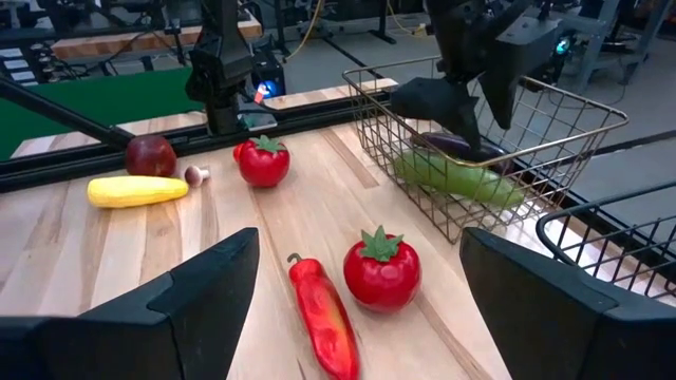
> To reach the green cucumber, which way would the pepper need to slide across the image, right or left?
Right.
> if the fingers only open to 1 inch, is the tomato at x=381, y=264 narrow enough for them? Write 1 for yes and 0 for no.
0
> relative to the green cucumber, is the pepper down or up in the photo
Down.
> How do I get the green cucumber at x=472, y=183 to the location of the tomato at x=381, y=264? Answer in camera directions: left/right, up/down, forward/back. Answer in inches.
4.9 inches left, 2.7 inches down and 4.7 inches back.
